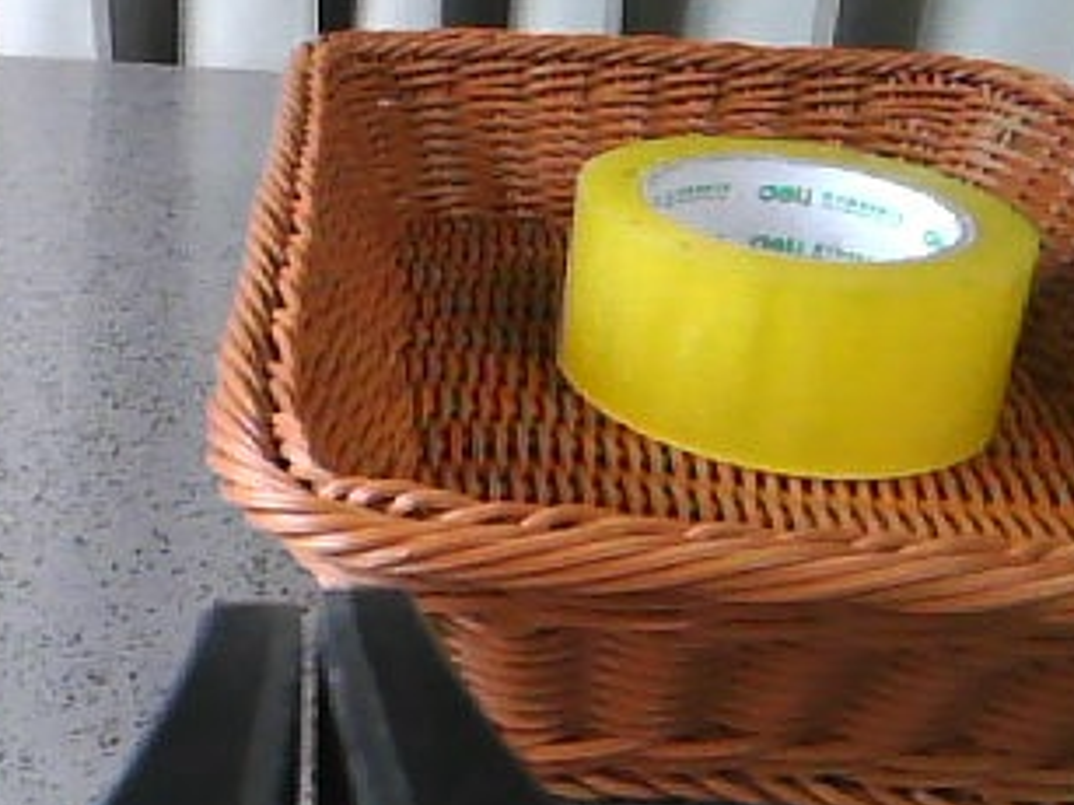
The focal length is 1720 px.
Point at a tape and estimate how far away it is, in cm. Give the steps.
Location: (799, 306)
Opposite edges: (567, 275), (1017, 339)
Size in the image = sqrt((1017 - 567)^2 + (339 - 275)^2) = 455 px
Physical size: about 11.0 cm
Distance = focal length * physical size / size in the image = 1720 * 11.0 / 455 = 41.6 cm
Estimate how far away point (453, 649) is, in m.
0.287
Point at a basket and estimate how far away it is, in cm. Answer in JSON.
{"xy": [376, 512], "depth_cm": 26.8}
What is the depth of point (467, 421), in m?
0.440
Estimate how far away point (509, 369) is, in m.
0.472
